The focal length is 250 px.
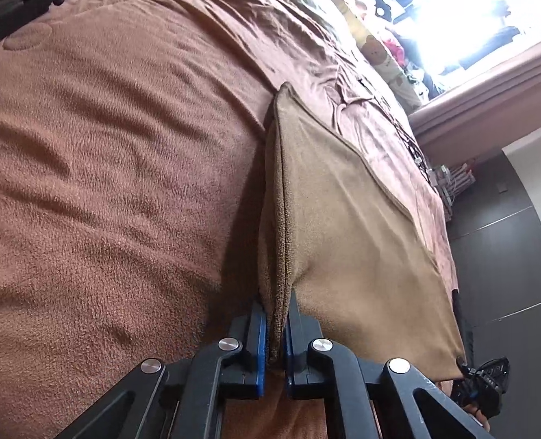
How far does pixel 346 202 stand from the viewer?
11.16 inches

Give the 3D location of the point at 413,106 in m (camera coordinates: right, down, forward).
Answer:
(1.039, -0.839, 1.482)

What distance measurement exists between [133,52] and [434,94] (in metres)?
2.177

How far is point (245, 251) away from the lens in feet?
0.581

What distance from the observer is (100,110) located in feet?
0.439

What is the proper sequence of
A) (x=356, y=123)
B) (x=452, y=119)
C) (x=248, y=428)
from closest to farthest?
1. (x=248, y=428)
2. (x=356, y=123)
3. (x=452, y=119)

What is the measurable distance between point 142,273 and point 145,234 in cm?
2.4

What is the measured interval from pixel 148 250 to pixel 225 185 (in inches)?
3.20

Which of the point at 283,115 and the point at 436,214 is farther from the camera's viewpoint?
the point at 436,214

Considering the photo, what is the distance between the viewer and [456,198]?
1648 millimetres

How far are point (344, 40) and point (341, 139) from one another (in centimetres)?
84.6

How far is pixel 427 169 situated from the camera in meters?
0.942

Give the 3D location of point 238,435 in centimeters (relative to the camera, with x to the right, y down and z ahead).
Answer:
(-2.0, 13.3, 11.1)

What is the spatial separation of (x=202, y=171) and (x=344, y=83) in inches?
21.09

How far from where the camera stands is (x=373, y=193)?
37.0 centimetres

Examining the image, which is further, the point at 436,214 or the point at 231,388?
the point at 436,214

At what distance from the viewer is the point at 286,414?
5.37 inches

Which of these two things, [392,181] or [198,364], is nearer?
[198,364]

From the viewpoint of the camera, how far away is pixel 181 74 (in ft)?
0.648

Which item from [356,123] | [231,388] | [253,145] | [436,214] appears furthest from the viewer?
[436,214]

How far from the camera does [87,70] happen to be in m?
0.126

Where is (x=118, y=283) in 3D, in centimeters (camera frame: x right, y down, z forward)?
(-8.0, 3.3, 11.1)

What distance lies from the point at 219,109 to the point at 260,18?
0.388m
